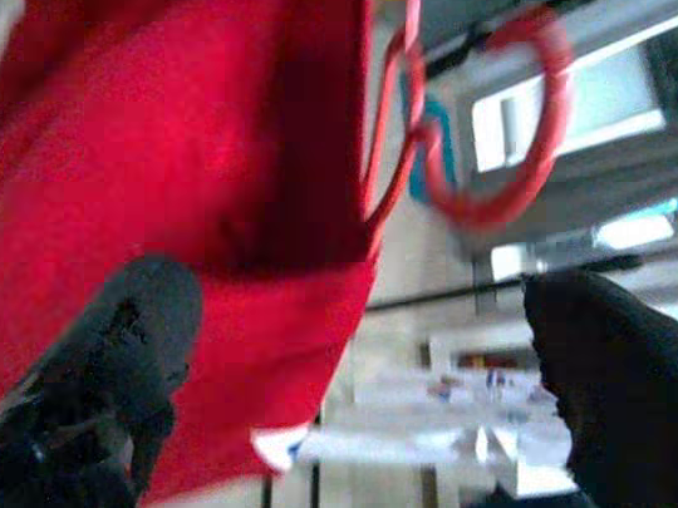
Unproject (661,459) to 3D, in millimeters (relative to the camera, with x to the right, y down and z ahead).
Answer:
(41, 26, 67)

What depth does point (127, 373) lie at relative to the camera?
0.230 feet

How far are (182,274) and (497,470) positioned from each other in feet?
2.303

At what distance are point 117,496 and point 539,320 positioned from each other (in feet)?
0.251

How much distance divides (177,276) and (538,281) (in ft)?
0.228

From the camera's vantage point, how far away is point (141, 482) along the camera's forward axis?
69 millimetres

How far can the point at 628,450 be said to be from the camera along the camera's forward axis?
7.3 cm

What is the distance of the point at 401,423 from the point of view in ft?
2.818

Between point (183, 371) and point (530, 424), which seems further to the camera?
point (530, 424)

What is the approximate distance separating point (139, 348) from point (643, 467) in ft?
0.235

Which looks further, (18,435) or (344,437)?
(344,437)

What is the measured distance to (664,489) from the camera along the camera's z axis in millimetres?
66

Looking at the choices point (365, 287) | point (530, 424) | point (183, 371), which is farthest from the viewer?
point (530, 424)

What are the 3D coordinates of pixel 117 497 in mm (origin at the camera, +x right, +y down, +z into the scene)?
(-27, 30, 62)

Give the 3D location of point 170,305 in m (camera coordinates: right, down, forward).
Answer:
(-0.029, 0.009, 0.086)

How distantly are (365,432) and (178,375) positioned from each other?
2.717ft

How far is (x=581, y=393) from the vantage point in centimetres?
8.4

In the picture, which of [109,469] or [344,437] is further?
[344,437]

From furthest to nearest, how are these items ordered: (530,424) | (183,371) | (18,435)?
(530,424), (183,371), (18,435)

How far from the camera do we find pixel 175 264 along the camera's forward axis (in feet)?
0.301

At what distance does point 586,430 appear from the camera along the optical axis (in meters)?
0.082

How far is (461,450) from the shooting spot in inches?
29.04
